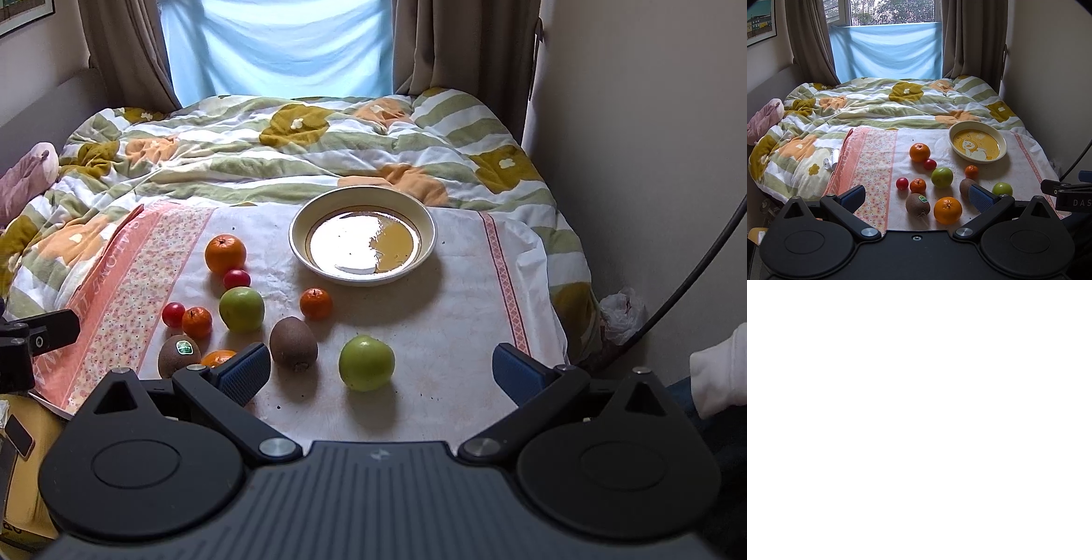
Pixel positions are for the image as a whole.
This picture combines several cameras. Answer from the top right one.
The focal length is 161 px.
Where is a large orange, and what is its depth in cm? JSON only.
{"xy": [948, 210], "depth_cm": 29.7}
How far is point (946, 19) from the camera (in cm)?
100.4
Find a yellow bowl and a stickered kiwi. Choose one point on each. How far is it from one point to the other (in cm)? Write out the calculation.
Yellow bowl: at (1001, 140), depth ~ 47.8 cm
Stickered kiwi: at (918, 204), depth ~ 31.5 cm
Difference in the image plane ~ 31.3 cm
Depth difference = 47.8 - 31.5 = 16.3 cm
Total distance = sqrt(difference in the image plane**2 + depth difference**2) = sqrt(31.3**2 + 16.3**2) = 35.3 cm
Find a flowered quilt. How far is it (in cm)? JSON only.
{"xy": [880, 107], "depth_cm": 96.9}
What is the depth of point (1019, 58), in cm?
98.0
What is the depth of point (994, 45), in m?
1.14
